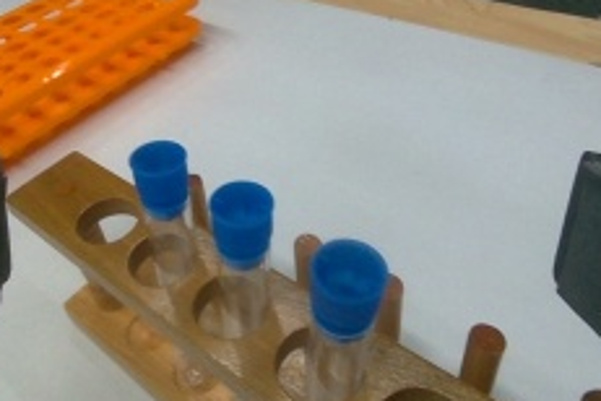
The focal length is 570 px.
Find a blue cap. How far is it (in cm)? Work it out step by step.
Position in the image: (240, 204)
Edge pixels: (241, 183), (241, 269)
Size in the image = 269 - 183 = 86 px
Actual size ~ 2.2 cm
Depth = focal length * actual size / size in the image = 570 * 2.2 / 86 = 14.6 cm
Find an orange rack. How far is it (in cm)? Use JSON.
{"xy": [19, 76], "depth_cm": 37.8}
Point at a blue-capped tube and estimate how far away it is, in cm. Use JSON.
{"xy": [347, 264], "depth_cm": 12.4}
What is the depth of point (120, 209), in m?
0.21
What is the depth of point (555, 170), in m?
0.30
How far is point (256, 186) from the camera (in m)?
0.14
